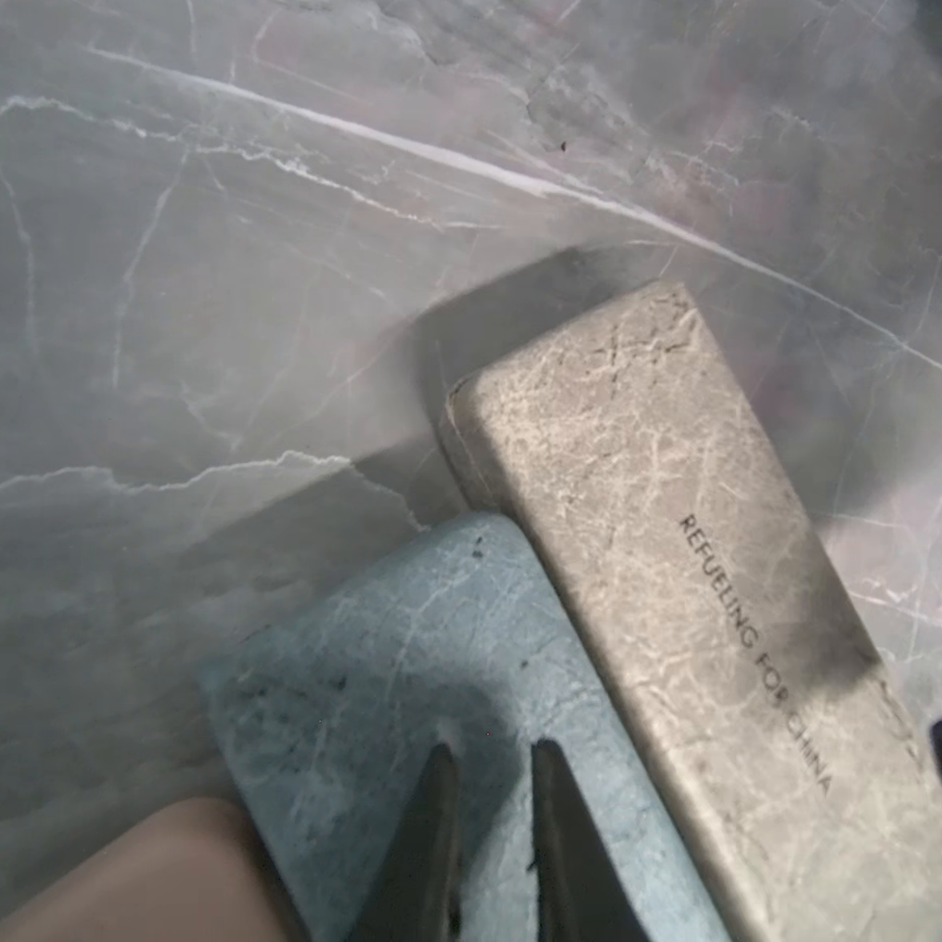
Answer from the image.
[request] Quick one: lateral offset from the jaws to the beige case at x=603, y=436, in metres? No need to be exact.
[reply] 0.02 m to the right
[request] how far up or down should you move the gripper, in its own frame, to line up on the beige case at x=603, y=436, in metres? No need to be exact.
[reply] 0.04 m up
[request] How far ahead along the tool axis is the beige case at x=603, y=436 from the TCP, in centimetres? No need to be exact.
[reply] ~5 cm
